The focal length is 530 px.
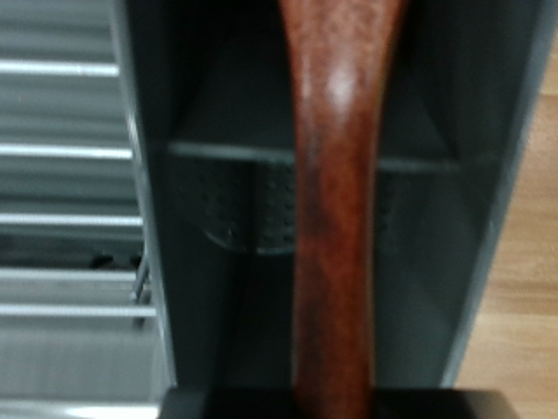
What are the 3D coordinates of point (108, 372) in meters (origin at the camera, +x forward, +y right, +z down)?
(0.177, -0.059, 0.054)

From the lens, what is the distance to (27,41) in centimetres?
18.8

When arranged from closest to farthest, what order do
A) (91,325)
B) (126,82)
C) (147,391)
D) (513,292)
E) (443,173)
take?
(126,82), (443,173), (147,391), (91,325), (513,292)

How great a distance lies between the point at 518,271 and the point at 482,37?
0.793ft

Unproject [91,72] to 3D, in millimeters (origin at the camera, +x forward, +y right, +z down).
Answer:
(177, -65, -45)

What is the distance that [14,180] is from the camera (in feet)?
0.725

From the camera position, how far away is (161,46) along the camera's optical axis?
0.081 meters

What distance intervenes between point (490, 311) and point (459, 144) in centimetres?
25.0

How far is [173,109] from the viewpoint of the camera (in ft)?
0.291

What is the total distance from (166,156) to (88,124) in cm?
13.4

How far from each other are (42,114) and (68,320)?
3.07 inches

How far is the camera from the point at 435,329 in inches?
4.20

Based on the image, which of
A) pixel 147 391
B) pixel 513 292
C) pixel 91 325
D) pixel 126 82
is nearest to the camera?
pixel 126 82

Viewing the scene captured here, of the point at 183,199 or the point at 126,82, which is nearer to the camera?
the point at 126,82

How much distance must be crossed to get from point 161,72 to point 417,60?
5.7 cm

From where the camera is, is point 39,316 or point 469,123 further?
point 39,316

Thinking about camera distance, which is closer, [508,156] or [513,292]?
[508,156]

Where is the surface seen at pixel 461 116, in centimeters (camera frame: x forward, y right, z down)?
(8.8, 2.9, -1.5)

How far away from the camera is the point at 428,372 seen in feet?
0.364

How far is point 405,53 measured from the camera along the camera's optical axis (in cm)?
12.1

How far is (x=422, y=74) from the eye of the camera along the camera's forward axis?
0.109 m

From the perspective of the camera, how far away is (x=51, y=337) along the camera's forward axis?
7.45 inches

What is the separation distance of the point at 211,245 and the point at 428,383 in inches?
2.35
